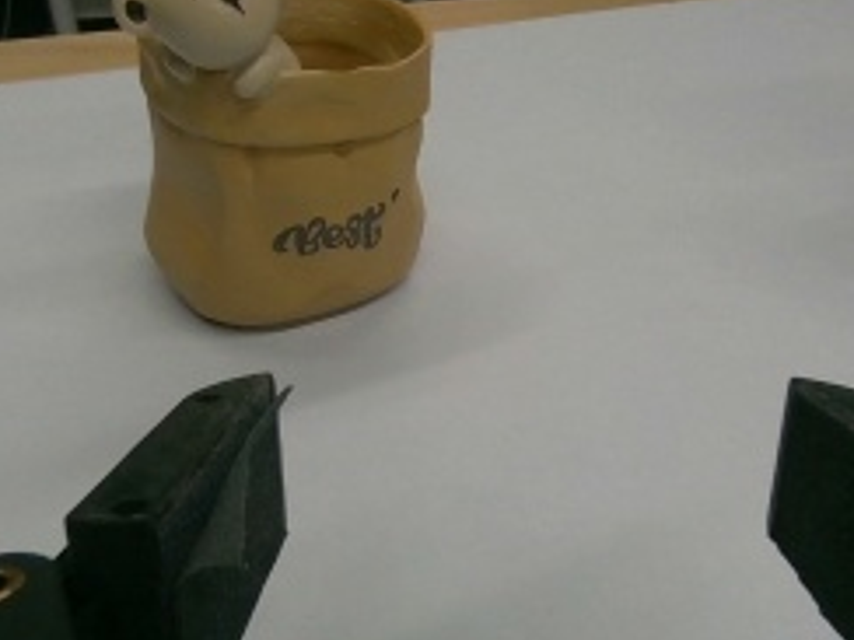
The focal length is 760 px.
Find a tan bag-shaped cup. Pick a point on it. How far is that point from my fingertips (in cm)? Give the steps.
Where the fingertips would meet: at (520, 442), depth: about 11.4 cm
Tan bag-shaped cup: at (292, 183), depth: about 19.9 cm
Ahead = object depth - fingertip depth = 19.9 - 11.4 = 8.5 cm
Right of the fingertips: about -5.2 cm
Down from the fingertips: about -6.2 cm
Distance = sqrt(ahead^2 + right^2 + down^2) = sqrt(8.5^2 + (-5.2)^2 + (-6.2)^2) = 11.7 cm
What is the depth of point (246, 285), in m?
0.22
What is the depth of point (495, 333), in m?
0.24
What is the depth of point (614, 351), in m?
0.24
